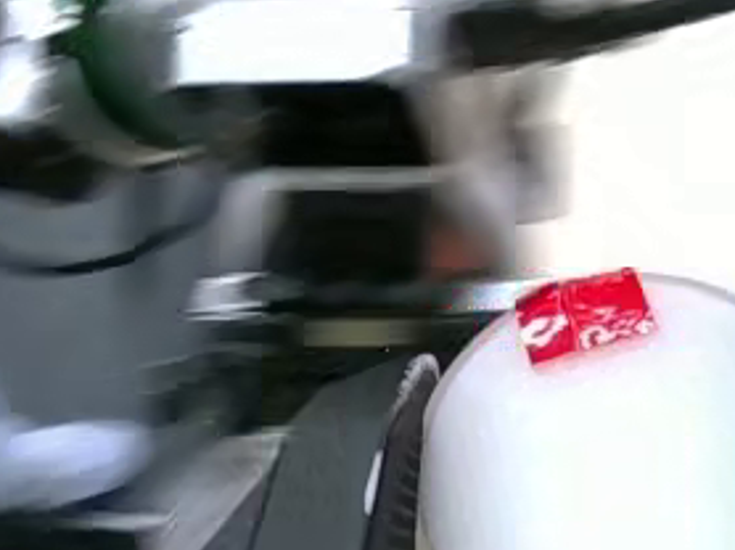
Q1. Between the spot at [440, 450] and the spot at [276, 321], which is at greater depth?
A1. the spot at [276, 321]

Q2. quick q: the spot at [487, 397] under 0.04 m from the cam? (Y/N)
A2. N

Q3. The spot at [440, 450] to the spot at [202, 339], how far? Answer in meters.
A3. 0.128 m

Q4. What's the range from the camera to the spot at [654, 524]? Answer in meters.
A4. 0.076 m

